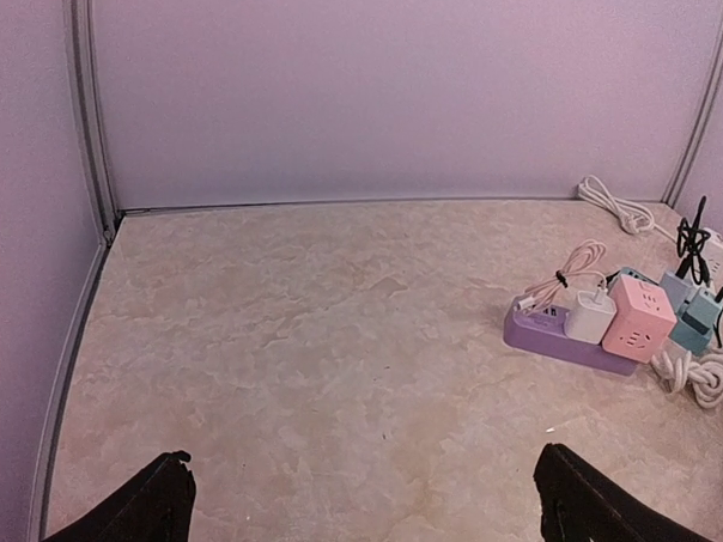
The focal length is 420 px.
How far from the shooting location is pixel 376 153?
622mm

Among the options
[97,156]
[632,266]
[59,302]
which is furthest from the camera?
[632,266]

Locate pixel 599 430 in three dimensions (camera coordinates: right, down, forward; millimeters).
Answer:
(222, 149, 334)

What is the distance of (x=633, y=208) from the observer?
0.687 meters

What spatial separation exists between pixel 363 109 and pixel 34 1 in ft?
1.470

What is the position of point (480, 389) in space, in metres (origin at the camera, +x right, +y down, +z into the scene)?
(0.109, 0.108, 0.368)

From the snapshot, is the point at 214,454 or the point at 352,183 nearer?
the point at 214,454

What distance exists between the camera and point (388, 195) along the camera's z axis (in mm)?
672

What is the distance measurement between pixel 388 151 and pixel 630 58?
1.668 ft

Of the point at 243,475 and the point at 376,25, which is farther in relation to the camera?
the point at 376,25

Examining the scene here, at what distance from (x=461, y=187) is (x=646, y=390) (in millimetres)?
444

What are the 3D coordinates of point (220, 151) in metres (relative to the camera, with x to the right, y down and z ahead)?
(-0.197, -0.167, 0.555)

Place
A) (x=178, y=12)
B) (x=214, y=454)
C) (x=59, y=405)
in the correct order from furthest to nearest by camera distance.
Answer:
(x=178, y=12), (x=59, y=405), (x=214, y=454)

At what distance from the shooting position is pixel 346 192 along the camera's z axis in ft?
2.128

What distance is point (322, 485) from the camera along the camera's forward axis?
28.2 centimetres

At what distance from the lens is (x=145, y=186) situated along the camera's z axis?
0.552m

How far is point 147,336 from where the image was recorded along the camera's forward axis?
37.2 cm

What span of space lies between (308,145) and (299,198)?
0.283 ft

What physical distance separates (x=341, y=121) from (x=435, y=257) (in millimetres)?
235

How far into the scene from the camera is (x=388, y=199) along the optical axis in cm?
67.7

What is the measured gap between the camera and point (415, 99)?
58.2cm

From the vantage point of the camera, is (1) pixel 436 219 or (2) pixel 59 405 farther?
(1) pixel 436 219

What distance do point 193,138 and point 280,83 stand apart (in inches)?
5.57
